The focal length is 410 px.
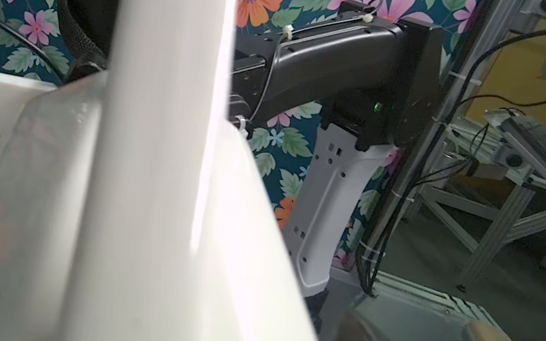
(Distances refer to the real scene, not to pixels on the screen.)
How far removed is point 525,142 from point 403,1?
0.30 meters

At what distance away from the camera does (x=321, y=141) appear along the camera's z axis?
49.1 cm

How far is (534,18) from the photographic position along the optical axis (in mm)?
803

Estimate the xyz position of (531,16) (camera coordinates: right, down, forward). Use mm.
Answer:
(399, -245, 801)

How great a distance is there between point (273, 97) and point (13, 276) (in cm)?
26.3

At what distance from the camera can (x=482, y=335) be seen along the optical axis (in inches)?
35.97

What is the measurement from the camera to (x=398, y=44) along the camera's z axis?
39.6 cm

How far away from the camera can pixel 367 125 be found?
458 millimetres

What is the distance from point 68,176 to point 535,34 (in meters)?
0.74

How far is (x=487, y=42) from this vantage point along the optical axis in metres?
0.81

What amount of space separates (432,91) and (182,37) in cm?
42.2

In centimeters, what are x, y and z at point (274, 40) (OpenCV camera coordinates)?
(0.0, -8.8, 30.2)

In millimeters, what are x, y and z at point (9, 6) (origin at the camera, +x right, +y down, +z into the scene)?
(-499, -290, 649)

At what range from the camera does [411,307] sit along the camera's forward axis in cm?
95.7

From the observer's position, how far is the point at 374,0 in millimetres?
777

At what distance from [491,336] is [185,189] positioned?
0.98 meters

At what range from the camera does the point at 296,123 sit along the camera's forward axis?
2.780 feet
